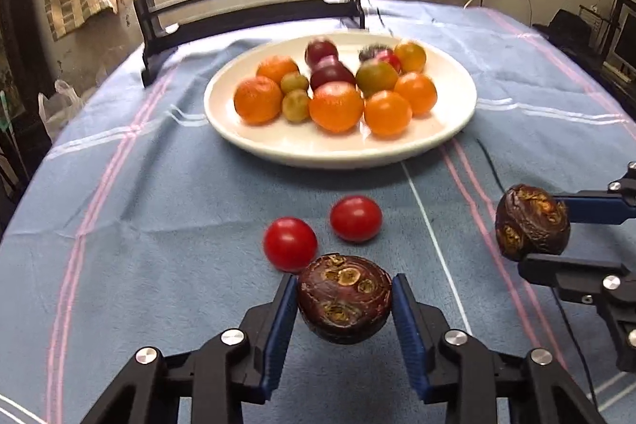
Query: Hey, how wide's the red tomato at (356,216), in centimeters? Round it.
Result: Close to 3 centimeters.
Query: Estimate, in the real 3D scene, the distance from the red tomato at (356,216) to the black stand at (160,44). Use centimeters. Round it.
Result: It's about 46 centimeters.
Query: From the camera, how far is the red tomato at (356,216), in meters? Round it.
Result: Close to 0.16 meters.
